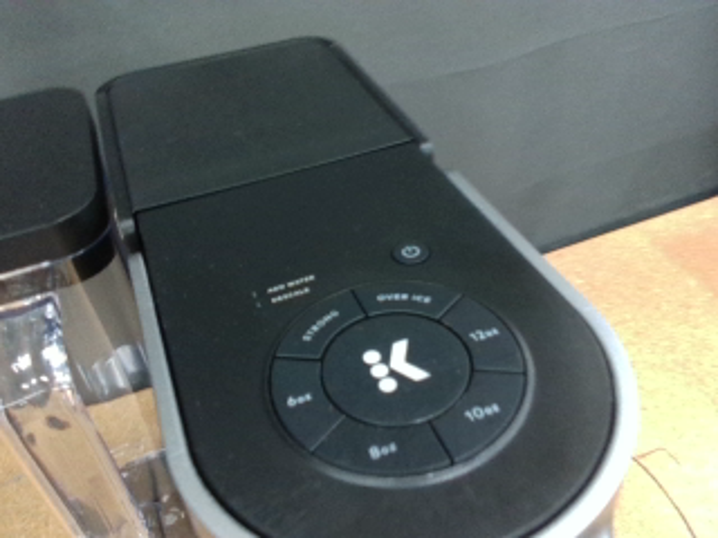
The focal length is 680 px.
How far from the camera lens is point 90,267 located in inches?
10.22

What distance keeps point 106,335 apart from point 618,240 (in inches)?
21.53

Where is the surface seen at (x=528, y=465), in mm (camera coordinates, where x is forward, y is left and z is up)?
(154, -35, -44)

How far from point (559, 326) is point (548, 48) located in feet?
1.560

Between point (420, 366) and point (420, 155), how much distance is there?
4.19 inches

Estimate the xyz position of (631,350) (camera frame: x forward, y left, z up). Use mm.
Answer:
(582, -220, -69)

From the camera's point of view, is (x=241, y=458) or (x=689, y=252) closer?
(x=241, y=458)

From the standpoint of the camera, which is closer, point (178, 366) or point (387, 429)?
point (387, 429)

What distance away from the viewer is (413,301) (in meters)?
0.196

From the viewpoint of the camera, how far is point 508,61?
59.1cm

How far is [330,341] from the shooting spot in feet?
0.612

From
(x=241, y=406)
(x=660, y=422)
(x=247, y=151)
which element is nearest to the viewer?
(x=241, y=406)

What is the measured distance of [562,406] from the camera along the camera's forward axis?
0.166 metres

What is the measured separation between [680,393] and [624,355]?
1.366 feet

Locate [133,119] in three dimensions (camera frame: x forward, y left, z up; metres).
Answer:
(0.297, 0.102, 0.064)

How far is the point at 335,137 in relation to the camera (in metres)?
0.274

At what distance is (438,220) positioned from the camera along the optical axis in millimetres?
226

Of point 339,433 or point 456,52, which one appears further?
point 456,52

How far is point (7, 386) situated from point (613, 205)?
627mm

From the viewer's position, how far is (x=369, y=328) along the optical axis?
0.189 meters

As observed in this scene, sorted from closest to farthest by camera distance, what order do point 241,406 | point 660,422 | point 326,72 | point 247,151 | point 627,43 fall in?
point 241,406 → point 247,151 → point 326,72 → point 660,422 → point 627,43

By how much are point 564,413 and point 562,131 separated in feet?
1.740

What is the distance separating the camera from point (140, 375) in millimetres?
299
